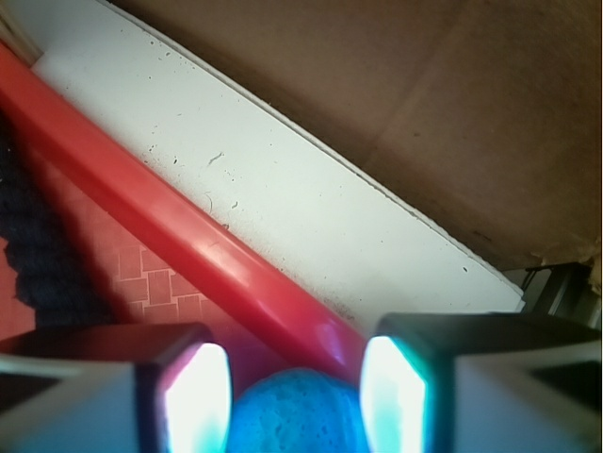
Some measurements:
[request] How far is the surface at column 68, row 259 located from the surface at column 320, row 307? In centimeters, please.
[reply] 7.1 cm
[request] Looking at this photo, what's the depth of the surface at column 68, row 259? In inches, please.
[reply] 3.3 in
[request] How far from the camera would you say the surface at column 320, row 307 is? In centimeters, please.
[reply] 7.7 cm
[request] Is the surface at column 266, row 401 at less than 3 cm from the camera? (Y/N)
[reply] N
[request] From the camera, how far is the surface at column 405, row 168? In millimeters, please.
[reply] 108 mm
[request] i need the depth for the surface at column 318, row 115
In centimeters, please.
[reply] 11.1 cm
